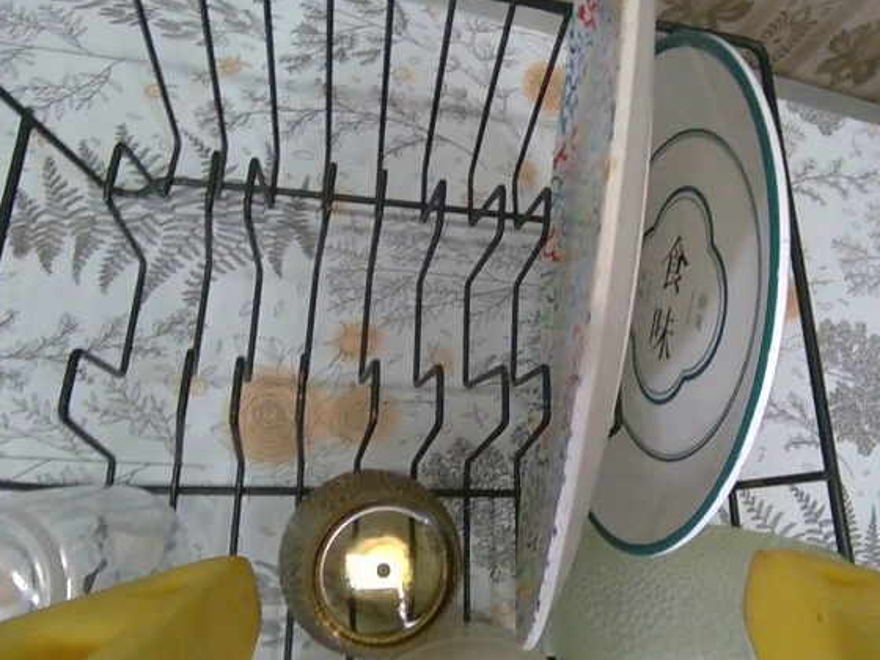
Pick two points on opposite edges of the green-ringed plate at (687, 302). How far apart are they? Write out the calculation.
Physical size ≈ 15.7 cm
Edge pixels: (666, 554), (739, 53)
Size in pixels = sqrt((739 - 666)^2 + (554 - 53)^2) = 506 px
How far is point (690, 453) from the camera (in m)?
0.221
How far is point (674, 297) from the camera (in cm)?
24.8
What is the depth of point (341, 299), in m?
0.324
